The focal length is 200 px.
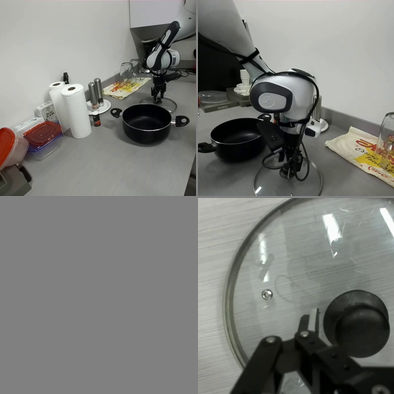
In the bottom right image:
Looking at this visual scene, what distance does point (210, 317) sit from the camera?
0.23 m

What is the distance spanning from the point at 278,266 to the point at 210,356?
131mm

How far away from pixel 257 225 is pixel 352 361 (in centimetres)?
16.3

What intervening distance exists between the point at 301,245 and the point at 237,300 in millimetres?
91

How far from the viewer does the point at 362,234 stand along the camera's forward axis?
20.1 centimetres

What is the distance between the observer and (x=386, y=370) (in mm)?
89

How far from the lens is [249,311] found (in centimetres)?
23.0

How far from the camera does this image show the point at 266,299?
225mm

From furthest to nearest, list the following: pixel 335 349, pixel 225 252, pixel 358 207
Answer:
pixel 225 252
pixel 358 207
pixel 335 349

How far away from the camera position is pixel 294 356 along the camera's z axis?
0.374ft

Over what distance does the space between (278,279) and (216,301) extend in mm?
70

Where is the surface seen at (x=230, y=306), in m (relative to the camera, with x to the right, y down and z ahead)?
(-0.068, 0.011, 0.226)

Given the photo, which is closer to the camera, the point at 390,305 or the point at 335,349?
the point at 335,349

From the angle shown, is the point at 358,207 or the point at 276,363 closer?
the point at 276,363

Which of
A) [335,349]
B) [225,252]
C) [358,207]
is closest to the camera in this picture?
[335,349]

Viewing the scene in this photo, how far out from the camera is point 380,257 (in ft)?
0.67

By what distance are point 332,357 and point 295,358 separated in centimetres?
2.9

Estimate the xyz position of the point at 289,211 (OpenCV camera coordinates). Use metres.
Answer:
(-0.006, -0.083, 0.201)

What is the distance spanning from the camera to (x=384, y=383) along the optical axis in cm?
7.3

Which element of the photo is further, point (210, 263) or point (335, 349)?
point (210, 263)

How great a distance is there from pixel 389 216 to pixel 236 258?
0.527 feet

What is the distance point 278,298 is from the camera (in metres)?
0.22

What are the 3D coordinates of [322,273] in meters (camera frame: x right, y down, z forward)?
(0.028, -0.024, 0.214)
